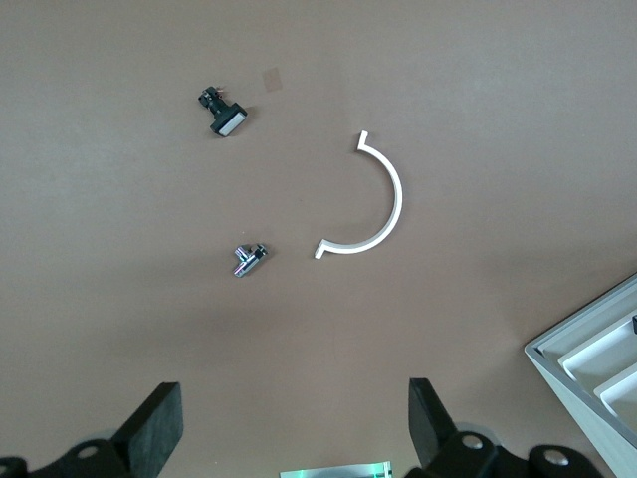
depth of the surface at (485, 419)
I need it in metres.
0.637 m.

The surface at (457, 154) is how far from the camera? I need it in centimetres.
55.4 cm.

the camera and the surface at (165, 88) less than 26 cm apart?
No.

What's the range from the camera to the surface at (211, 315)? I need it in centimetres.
61.1 cm.

